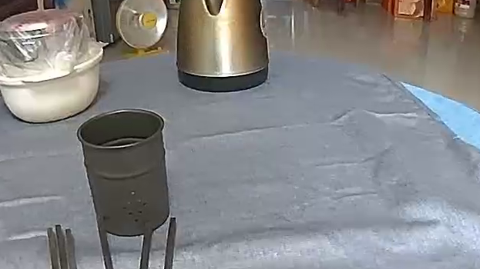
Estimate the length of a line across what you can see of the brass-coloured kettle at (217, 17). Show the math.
Real size ≈ 13.6 cm
Edge pixels: (178, 22), (261, 13)
Size in pixels = √((261 − 178)² + (22 − 13)²) = 83 px
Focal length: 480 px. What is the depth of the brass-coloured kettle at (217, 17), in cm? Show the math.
Depth = focal length × real size ÷ size in pixels = 480 × 13.6 ÷ 83 = 78.7 cm
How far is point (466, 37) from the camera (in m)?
3.308
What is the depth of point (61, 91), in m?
0.672
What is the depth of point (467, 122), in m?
0.604
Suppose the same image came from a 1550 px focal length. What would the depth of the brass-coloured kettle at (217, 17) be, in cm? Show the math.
Depth = focal length × real size ÷ size in pixels = 1550 × 13.6 ÷ 83 = 254.0 cm
